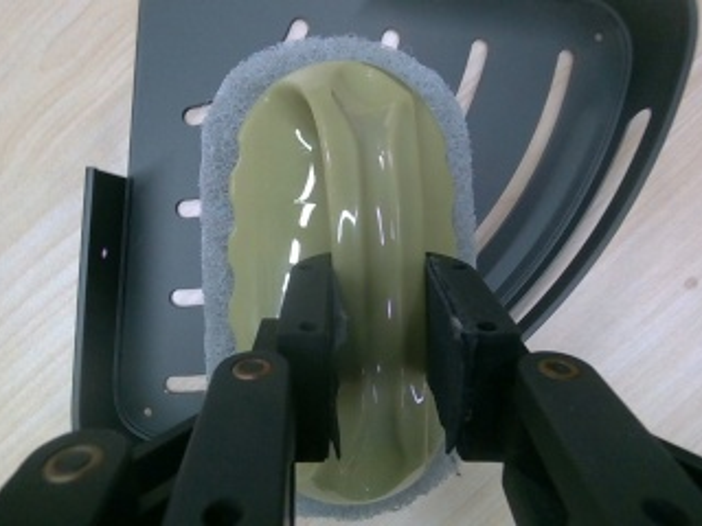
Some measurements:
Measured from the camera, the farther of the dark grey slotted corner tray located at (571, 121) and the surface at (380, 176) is the dark grey slotted corner tray located at (571, 121).
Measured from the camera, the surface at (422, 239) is 102 mm away.
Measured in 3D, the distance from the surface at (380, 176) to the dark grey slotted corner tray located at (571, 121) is 164 mm.
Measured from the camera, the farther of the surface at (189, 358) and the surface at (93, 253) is the surface at (189, 358).
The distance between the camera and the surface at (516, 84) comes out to 219 mm.
